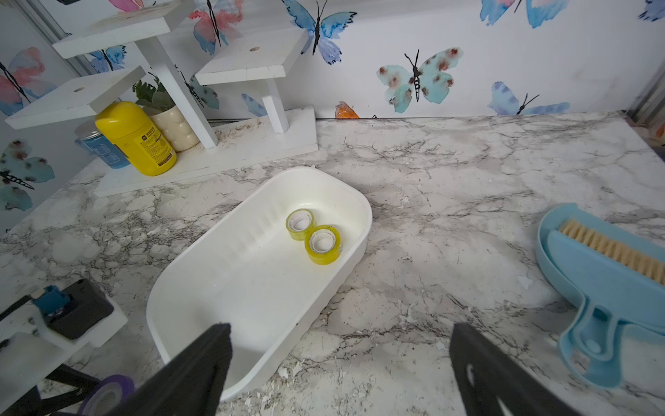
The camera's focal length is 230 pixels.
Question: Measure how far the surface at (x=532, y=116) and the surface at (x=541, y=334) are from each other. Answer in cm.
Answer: 36.5

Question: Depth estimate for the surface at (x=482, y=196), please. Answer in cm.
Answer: 33.0

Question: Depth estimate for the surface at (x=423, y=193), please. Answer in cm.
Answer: 34.8

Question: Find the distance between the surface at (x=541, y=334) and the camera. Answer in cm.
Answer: 22.4

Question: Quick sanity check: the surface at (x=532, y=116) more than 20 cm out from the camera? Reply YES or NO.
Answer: YES

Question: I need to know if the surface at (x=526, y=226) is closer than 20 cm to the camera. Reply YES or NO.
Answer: NO

